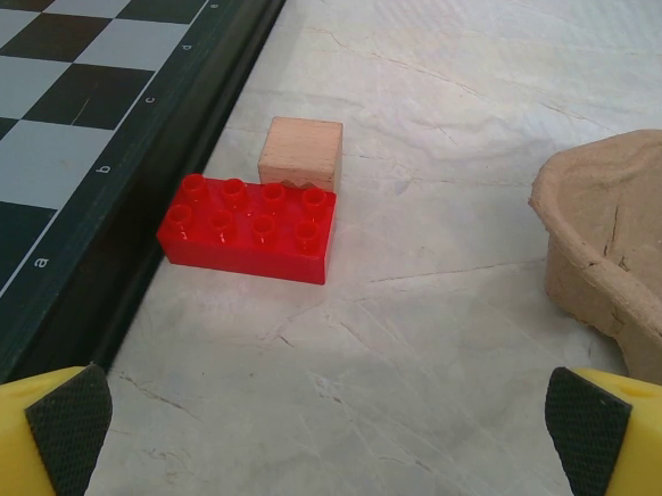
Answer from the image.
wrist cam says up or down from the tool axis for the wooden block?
up
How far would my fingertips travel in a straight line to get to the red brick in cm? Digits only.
8.8
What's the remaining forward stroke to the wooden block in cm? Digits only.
10.3
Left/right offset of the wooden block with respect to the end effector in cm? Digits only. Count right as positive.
-1.0
